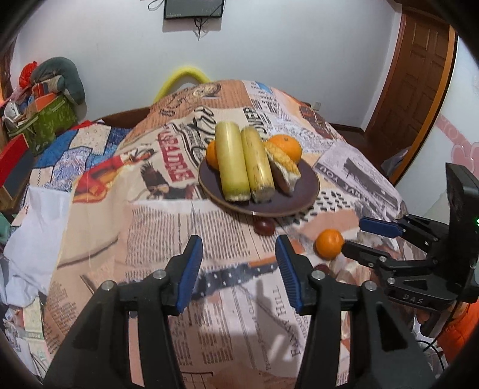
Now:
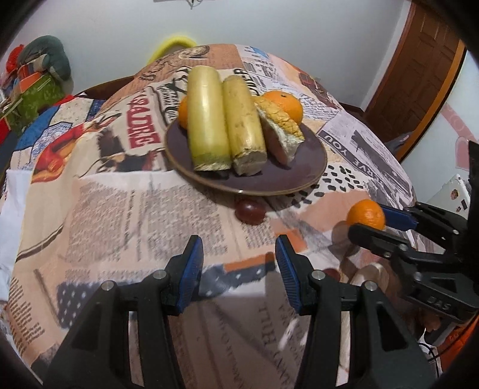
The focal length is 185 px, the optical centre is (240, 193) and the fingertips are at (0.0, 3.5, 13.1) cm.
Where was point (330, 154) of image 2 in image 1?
[323, 183]
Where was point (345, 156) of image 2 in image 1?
[336, 183]
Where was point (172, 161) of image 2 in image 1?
[208, 193]
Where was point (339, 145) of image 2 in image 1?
[331, 174]
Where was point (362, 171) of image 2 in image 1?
[350, 193]
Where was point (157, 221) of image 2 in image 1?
[202, 234]
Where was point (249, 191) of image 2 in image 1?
[263, 213]
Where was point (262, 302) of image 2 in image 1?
[275, 286]
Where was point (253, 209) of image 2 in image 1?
[266, 226]
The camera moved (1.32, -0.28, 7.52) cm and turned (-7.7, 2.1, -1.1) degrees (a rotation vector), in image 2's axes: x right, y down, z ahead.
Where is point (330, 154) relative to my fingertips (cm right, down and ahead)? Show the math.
Match in image 1: (323, 183)
Lens distortion: too large to triangulate
Depth by eye ≈ 23.2 cm
Right of the camera ≈ 12.7 cm
Down from the camera ≈ -5.4 cm
Offset = (right, down, depth) - fingertips = (12.7, -5.4, 23.2) - (0.0, 3.5, 13.1) = (12.7, -8.9, 10.1) cm
Between the fingers? no
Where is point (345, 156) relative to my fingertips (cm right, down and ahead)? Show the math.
Match in image 1: (336, 183)
Lens distortion: too large to triangulate
Depth by eye ≈ 24.1 cm
Right of the camera ≈ 15.8 cm
Down from the camera ≈ -5.4 cm
Offset = (right, down, depth) - fingertips = (15.8, -5.4, 24.1) - (0.0, 3.5, 13.1) = (15.8, -8.9, 11.0) cm
Between the fingers? no
